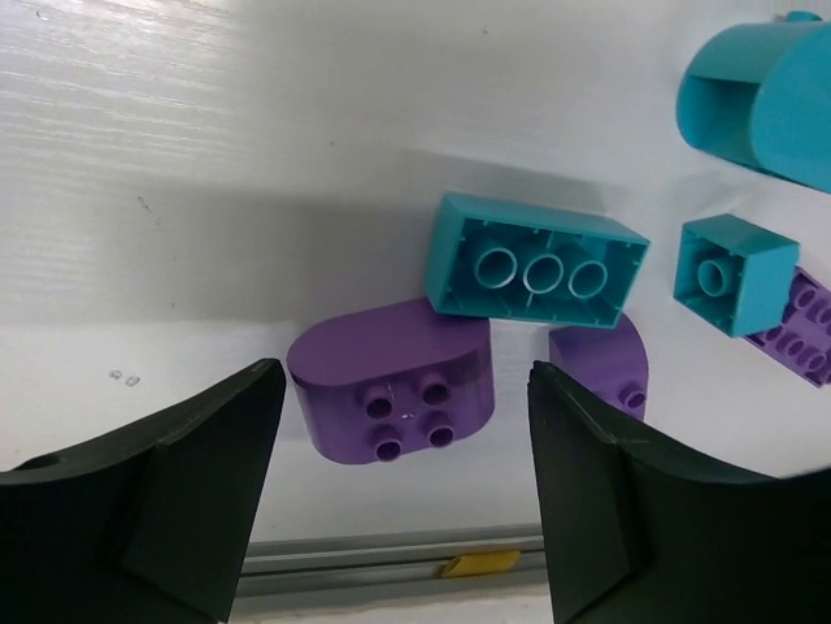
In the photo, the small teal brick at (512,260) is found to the right of the gripper.
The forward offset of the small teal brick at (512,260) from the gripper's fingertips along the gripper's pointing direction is 2.7 centimetres.
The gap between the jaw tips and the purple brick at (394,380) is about 0.7 centimetres.
